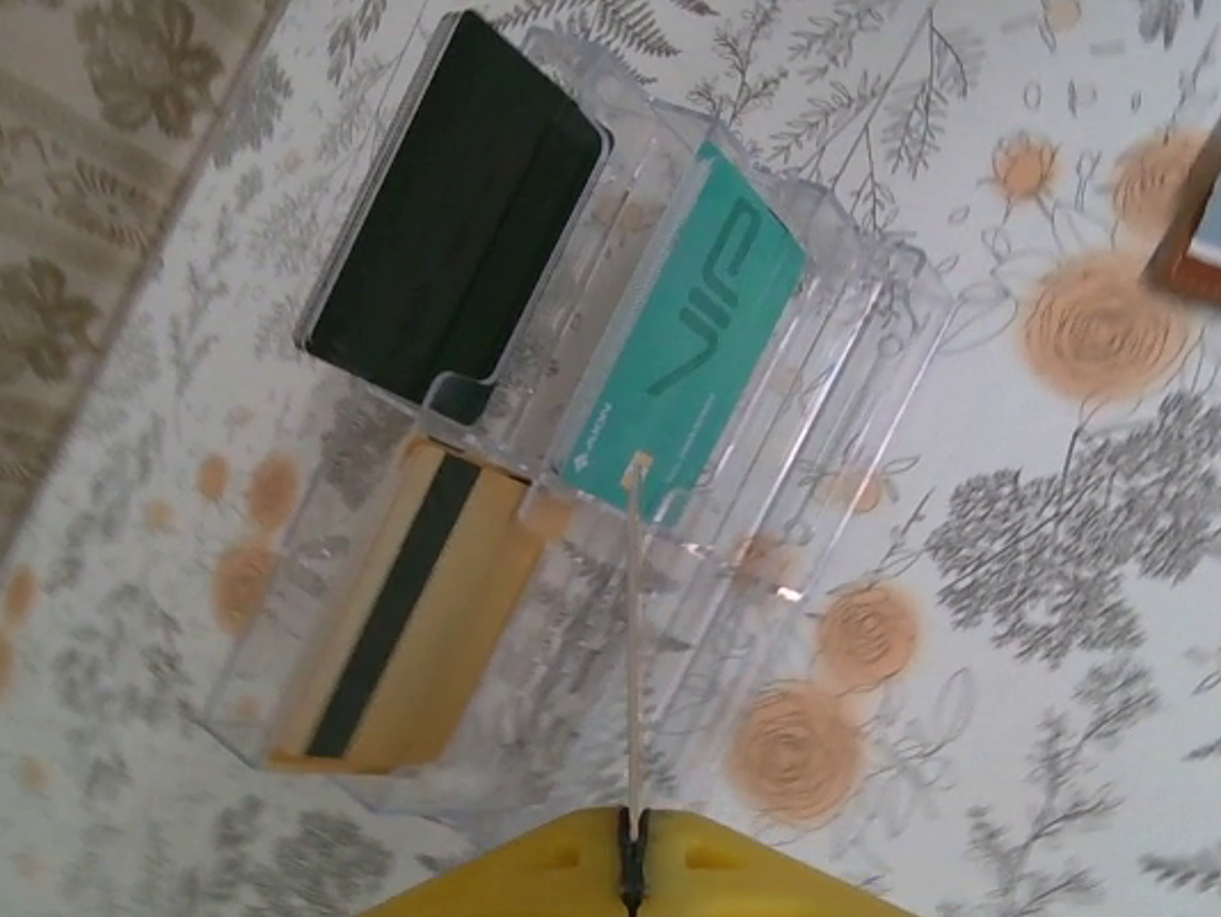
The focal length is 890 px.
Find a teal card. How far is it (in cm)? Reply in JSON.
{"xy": [725, 284], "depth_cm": 23.9}
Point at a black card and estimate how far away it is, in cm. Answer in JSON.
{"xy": [476, 197], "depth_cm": 21.9}
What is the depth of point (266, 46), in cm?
42.4
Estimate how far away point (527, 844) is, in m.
0.08
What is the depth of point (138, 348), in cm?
43.1
